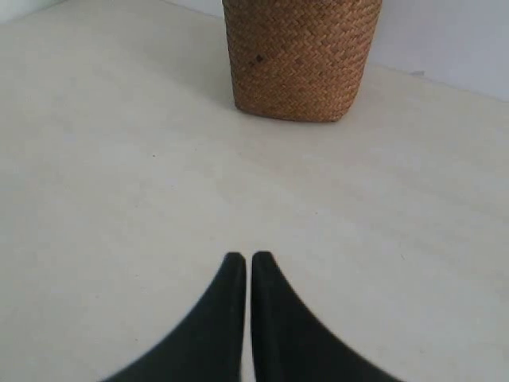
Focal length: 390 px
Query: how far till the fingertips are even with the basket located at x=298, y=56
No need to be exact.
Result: 16 inches
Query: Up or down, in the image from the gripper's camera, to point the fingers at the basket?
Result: Up
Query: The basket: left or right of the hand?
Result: Right
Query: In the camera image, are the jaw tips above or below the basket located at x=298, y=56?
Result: Below
